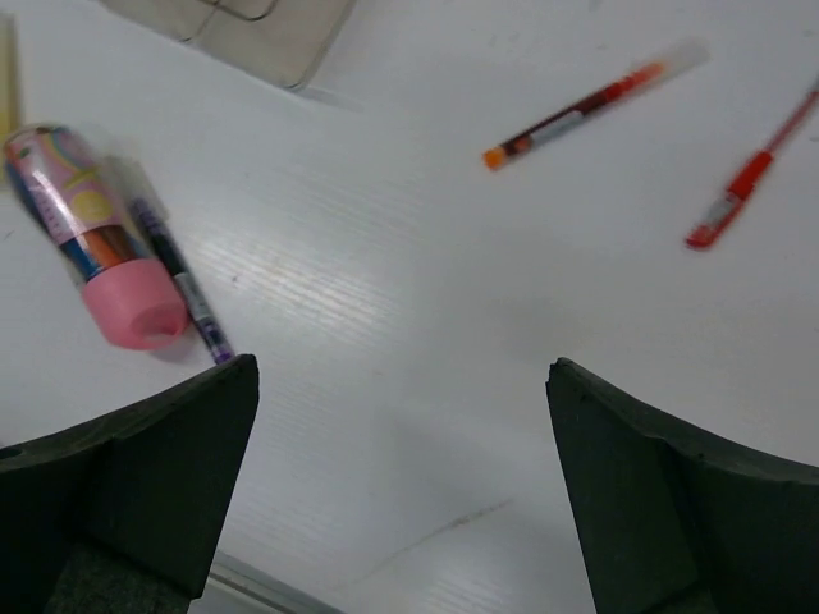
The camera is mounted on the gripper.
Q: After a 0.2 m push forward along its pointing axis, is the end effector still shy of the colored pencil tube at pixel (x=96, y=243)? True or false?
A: False
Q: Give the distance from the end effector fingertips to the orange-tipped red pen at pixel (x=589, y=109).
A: 0.207 m
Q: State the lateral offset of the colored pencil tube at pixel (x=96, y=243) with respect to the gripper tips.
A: 0.159 m left
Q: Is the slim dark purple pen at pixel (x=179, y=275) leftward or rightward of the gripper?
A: Left
